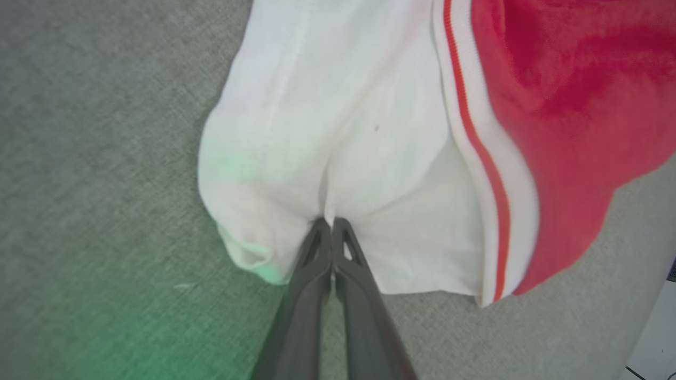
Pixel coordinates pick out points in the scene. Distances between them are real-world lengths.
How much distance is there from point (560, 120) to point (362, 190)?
91 millimetres

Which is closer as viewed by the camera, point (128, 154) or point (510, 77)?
point (128, 154)

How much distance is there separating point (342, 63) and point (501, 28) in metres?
0.073

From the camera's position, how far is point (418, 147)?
0.095 metres

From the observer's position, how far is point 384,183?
9.2cm

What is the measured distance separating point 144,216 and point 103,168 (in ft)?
0.055

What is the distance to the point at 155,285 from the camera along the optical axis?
7.2 cm

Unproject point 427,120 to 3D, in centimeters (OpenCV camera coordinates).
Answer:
(3.3, -2.5, 9.6)

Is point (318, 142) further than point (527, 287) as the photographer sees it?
No

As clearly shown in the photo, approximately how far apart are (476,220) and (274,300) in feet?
0.256

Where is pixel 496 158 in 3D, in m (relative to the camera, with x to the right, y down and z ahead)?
(0.063, -0.013, 0.104)

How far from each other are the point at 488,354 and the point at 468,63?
0.118 meters

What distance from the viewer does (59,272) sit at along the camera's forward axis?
0.216 ft

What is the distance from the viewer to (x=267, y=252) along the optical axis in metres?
0.078

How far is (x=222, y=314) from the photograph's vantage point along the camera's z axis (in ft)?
0.253

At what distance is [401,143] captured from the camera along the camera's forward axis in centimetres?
9.3

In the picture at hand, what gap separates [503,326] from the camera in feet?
0.365

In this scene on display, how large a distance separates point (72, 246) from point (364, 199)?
0.274 feet

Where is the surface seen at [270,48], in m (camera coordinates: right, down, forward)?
(-0.021, -0.044, 0.079)

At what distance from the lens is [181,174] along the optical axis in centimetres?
7.4

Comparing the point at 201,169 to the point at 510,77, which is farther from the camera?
the point at 510,77
